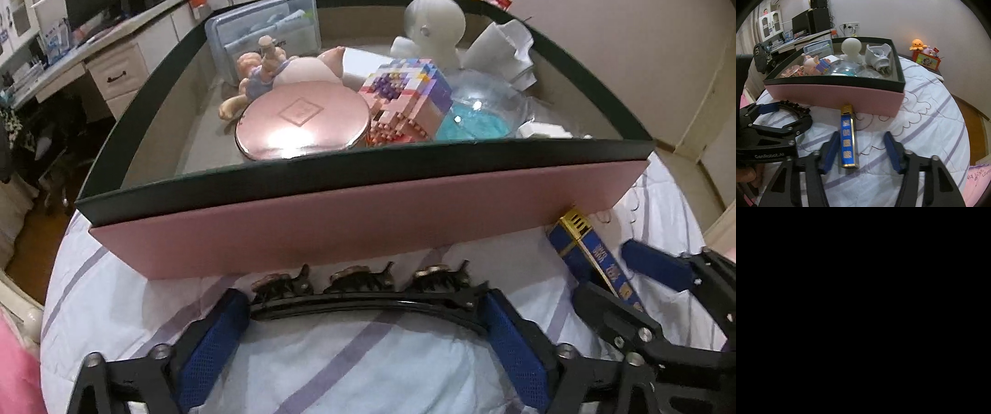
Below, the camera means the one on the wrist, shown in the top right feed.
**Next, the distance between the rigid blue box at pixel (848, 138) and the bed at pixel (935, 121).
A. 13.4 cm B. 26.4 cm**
A

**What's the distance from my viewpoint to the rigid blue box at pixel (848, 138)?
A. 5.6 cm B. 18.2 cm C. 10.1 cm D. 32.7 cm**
C

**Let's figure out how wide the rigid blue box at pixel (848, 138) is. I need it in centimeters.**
1.6 cm

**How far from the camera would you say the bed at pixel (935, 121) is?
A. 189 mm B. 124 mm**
B

